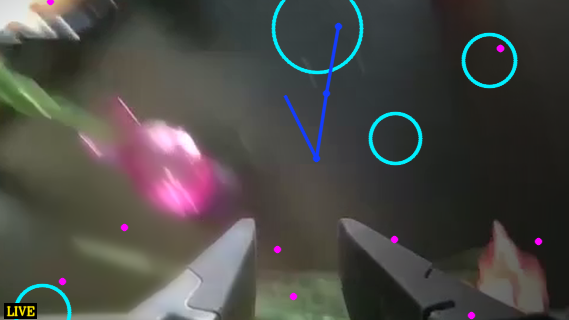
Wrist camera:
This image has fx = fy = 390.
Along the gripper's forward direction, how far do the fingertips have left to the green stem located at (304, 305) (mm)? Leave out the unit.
130
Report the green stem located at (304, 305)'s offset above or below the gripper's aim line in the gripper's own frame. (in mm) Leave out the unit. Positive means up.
-134
